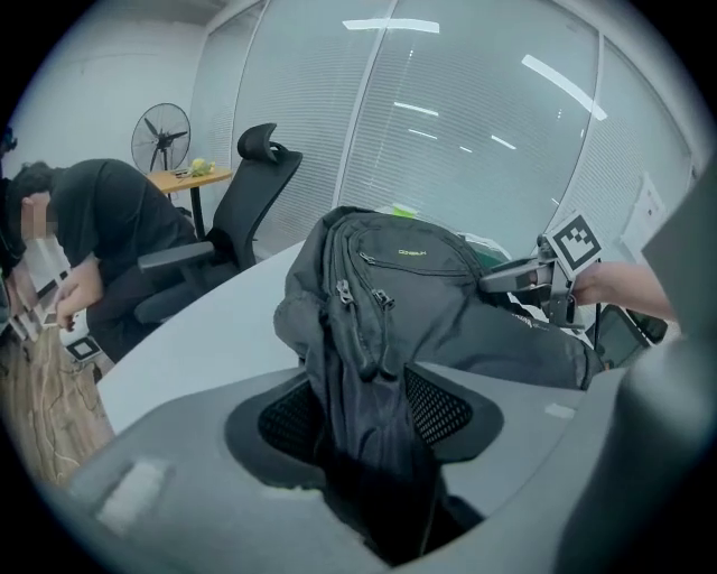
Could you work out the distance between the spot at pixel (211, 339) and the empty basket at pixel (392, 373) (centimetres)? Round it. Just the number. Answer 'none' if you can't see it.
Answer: none
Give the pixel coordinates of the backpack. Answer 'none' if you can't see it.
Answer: (415, 281)
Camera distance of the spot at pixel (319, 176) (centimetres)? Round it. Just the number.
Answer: 85
